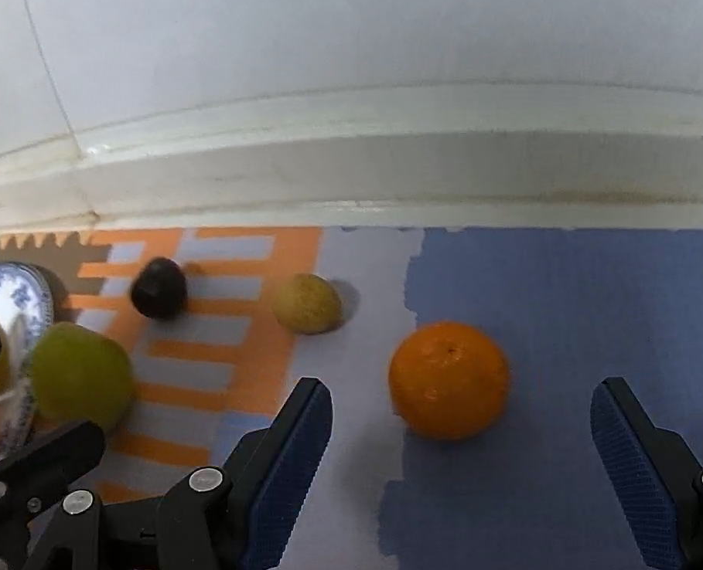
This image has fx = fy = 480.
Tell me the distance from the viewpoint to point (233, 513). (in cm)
7.7 centimeters.
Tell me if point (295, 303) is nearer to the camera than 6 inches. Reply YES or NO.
NO
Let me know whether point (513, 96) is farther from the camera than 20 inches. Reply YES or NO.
NO
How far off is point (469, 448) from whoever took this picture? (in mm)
I'd say 154 millimeters.
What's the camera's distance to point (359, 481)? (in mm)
Roughly 155 millimeters from the viewpoint.
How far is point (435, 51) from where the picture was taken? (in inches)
Depth: 8.0 inches.
